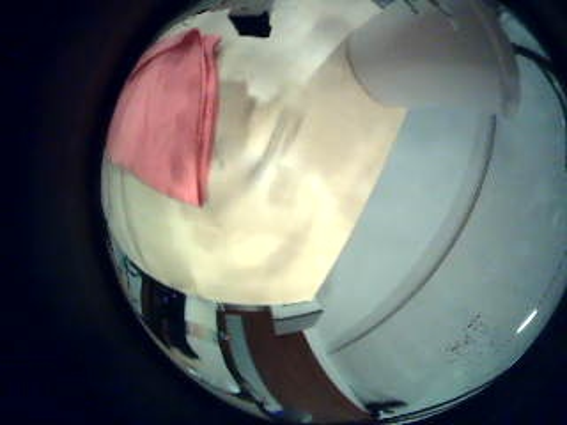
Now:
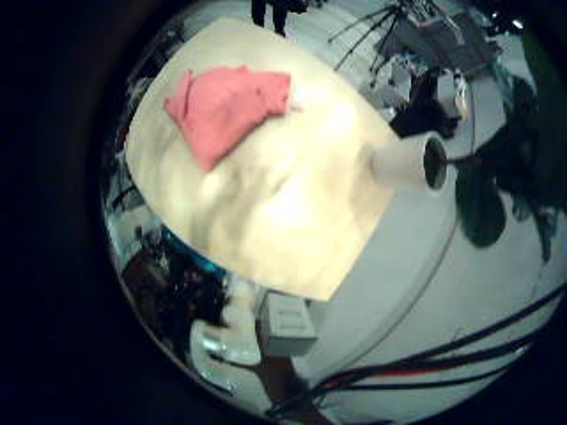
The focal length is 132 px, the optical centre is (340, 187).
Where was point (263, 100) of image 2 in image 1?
out of view
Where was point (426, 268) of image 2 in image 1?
[443, 235]
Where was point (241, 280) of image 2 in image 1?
[192, 298]
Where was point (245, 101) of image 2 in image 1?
out of view
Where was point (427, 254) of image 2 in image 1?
[446, 216]
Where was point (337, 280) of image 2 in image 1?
[318, 279]
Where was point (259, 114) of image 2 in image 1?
out of view
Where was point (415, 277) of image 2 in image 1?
[429, 246]
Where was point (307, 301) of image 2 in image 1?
hidden
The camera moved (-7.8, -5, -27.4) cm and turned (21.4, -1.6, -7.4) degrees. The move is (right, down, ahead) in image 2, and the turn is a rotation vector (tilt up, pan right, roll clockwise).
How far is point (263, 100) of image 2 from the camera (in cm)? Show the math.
Same point in image 1: out of view, so can't triangulate
Estimated depth ≈ 28.9 cm
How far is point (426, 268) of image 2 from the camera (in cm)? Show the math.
Same point in image 1: (443, 235)
Lens distortion: too large to triangulate
Estimated depth ≈ 60.5 cm
